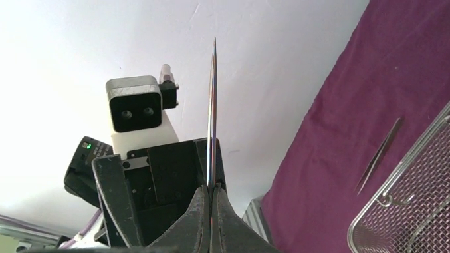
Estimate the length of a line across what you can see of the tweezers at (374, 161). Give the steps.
True span ≈ 12.4 cm
Opposite edges: (358, 188), (402, 118)
Span in the image = √((402 - 358)² + (188 - 118)²) = 83 px
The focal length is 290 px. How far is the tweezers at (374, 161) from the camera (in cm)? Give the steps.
Distance from the camera = focal length × true span / span in the image = 290 × 12.4 / 83 = 43.3 cm
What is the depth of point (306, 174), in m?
0.618
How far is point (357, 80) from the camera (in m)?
0.547
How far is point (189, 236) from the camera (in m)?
0.083
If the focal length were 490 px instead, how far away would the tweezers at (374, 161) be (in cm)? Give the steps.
Distance from the camera = focal length × true span / span in the image = 490 × 12.4 / 83 = 73.2 cm
